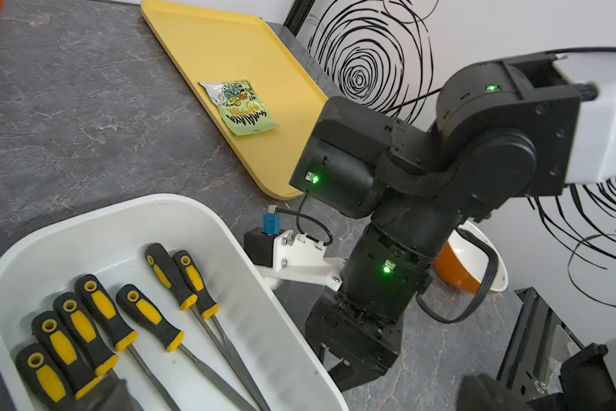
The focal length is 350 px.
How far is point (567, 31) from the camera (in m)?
0.554
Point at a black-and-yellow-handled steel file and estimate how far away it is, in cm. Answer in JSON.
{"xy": [133, 301], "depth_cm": 27.6}
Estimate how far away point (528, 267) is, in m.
0.657
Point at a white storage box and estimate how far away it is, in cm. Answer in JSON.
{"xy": [98, 242], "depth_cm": 27.1}
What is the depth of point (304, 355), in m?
0.275
